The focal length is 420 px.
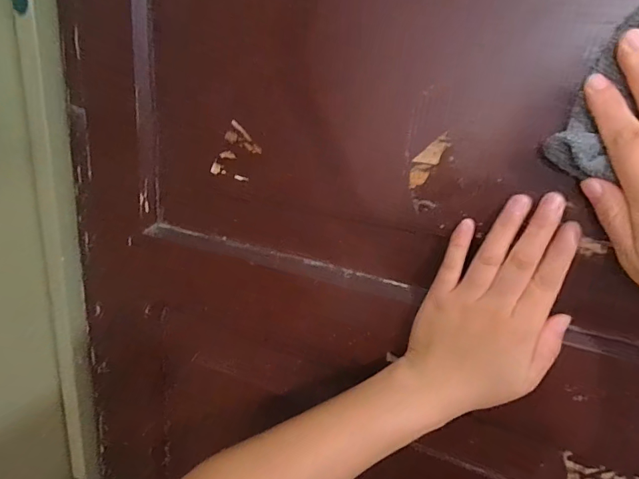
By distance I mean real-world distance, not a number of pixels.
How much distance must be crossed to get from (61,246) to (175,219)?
22.9cm

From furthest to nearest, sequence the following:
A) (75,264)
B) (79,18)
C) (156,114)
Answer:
(75,264)
(79,18)
(156,114)

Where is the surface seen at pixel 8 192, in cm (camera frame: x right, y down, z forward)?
(-43.2, -6.5, 58.7)

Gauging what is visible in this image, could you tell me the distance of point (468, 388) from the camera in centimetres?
28.7

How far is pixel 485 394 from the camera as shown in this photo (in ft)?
0.937

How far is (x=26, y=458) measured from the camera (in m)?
0.632

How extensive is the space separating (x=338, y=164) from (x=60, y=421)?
1.932 feet

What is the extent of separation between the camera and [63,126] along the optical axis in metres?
0.544

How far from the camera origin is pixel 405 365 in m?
0.311

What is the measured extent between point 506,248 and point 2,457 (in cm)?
73.7

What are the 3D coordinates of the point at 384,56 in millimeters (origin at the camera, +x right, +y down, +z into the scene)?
(89, -247, 571)

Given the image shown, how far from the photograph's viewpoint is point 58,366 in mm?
638

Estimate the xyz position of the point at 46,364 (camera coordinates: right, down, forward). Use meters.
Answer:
(-0.410, 0.189, 0.631)

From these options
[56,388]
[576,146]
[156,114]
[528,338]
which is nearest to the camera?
[576,146]

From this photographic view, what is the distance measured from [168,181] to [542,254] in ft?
1.184

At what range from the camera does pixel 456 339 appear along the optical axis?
287mm

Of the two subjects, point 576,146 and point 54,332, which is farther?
point 54,332

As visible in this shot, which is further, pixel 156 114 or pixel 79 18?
pixel 79 18

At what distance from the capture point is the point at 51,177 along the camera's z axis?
55.5 cm

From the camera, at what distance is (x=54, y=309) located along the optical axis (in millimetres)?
607

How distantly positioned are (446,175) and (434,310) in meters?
0.097

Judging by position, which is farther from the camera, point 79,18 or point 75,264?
point 75,264

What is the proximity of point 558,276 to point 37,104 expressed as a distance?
0.592m
